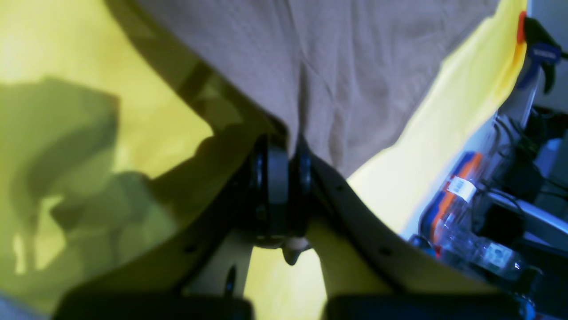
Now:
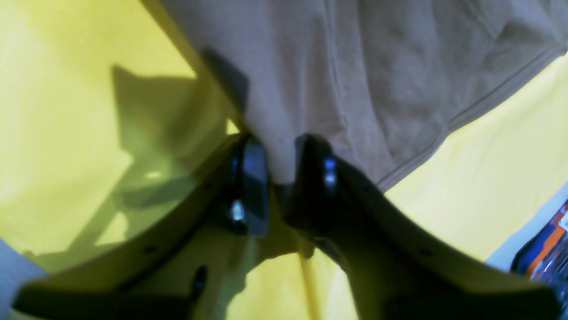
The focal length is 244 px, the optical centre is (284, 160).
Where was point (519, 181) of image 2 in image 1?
[418, 170]
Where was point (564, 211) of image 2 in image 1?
[450, 180]
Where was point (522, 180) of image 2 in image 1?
[420, 169]
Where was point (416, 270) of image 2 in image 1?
on the gripper
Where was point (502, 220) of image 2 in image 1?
[415, 199]
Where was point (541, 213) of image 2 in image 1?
[437, 185]
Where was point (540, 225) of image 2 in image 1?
[439, 193]
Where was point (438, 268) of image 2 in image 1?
on the gripper
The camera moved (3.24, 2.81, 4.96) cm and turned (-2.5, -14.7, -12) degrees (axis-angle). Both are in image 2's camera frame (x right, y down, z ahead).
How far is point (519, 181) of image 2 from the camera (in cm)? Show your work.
Same point in image 1: (418, 170)
Lens distortion: small
Without the rotation = (418, 170) rotated by (2.5, 14.7, 12) degrees = (509, 201)
Parallax in y = 201 - 181 = 20 px
Pixels from centre = 201 - 160 = 41 px
Depth = (focal length · move down - pixels from centre · move ahead) / parallax = (244 · 2.81 - 41 · 4.96) / 20 = (685.64 - 203.36) / 20 = 482.28 / 20 = 24.1 cm
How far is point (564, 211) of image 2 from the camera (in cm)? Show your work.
Same point in image 1: (450, 180)
Lens distortion: too large to triangulate
Estimated depth ≈ 32.6 cm
